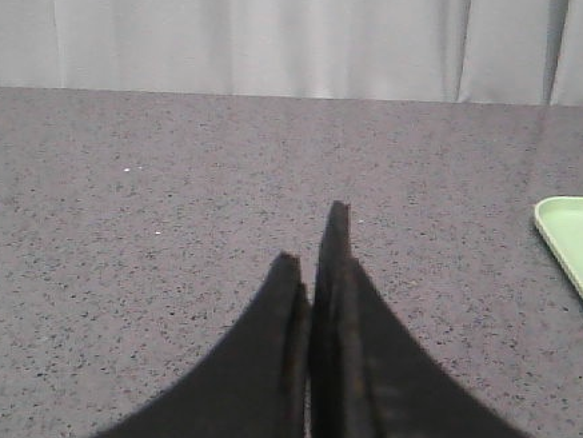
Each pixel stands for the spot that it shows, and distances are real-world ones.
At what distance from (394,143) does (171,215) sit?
0.808 ft

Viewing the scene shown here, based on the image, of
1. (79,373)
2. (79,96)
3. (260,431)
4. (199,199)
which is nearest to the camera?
(260,431)

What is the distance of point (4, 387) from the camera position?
0.366 metres

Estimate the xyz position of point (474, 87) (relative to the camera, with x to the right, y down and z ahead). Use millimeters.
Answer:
(211, -151, 735)

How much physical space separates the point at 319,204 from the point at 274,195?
0.129 feet

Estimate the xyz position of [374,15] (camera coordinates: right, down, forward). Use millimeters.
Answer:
(90, -221, 691)

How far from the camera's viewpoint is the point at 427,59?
71.9 centimetres

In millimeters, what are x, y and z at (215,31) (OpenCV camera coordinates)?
(-83, -203, 697)

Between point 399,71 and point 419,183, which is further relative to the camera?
point 399,71

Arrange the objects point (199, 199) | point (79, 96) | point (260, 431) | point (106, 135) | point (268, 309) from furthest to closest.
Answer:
1. point (79, 96)
2. point (106, 135)
3. point (199, 199)
4. point (268, 309)
5. point (260, 431)

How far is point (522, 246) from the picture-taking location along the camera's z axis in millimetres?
495

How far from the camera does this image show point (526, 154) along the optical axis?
63.8 centimetres

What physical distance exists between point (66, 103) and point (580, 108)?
58.0 centimetres

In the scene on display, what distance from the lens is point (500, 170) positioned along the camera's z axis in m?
0.604

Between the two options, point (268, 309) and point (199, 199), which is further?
point (199, 199)

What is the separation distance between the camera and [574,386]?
37.8 cm

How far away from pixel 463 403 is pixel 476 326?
35.7cm

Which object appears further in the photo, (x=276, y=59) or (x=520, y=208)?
(x=276, y=59)

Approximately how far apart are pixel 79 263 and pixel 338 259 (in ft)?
1.249

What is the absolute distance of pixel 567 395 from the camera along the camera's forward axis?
371mm

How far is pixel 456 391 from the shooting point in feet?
0.255

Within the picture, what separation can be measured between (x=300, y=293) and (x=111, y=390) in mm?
283

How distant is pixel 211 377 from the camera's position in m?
0.080
